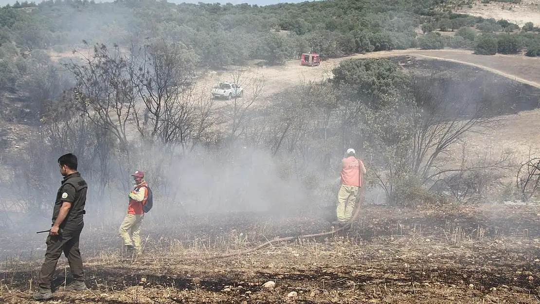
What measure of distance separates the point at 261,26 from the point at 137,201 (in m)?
36.3

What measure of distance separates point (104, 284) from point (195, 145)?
7.87 meters

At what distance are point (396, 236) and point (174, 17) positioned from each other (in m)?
33.8

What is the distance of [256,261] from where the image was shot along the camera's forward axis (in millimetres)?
6492

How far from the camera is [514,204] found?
10.3 metres

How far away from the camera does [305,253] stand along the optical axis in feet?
22.4

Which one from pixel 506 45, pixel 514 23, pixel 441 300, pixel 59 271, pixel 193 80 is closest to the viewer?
pixel 441 300

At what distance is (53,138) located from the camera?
12398 millimetres

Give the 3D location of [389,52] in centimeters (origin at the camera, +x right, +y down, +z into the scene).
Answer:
(996, -828, 3772)

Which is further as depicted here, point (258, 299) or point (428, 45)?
point (428, 45)

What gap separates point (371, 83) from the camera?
2134cm

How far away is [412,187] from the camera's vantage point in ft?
33.7

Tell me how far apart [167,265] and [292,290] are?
198 centimetres

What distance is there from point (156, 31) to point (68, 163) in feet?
86.7

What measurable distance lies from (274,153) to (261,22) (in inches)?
1230

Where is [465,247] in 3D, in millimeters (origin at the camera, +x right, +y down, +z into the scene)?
(2970, 1457, 6875)

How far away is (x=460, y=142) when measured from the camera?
16.7 metres

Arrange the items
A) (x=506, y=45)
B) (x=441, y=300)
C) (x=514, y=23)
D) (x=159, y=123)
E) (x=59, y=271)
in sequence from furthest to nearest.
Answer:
1. (x=514, y=23)
2. (x=506, y=45)
3. (x=159, y=123)
4. (x=59, y=271)
5. (x=441, y=300)

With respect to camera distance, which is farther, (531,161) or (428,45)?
(428,45)

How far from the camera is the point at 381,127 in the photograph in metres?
12.1

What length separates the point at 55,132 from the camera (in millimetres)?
12320

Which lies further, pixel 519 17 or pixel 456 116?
pixel 519 17

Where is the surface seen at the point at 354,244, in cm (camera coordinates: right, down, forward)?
(136, 148, 726)
